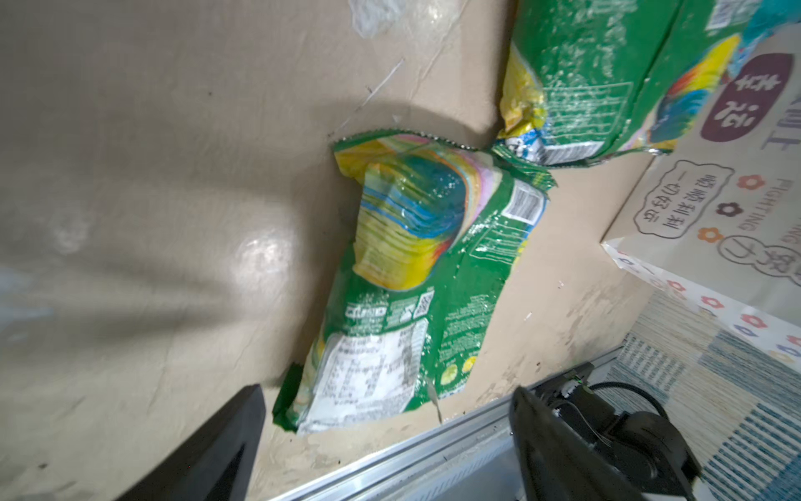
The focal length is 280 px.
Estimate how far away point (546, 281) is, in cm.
26.0
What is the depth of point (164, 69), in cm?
7.4
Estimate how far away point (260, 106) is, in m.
0.089
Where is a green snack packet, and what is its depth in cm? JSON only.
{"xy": [452, 209], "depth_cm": 10.9}
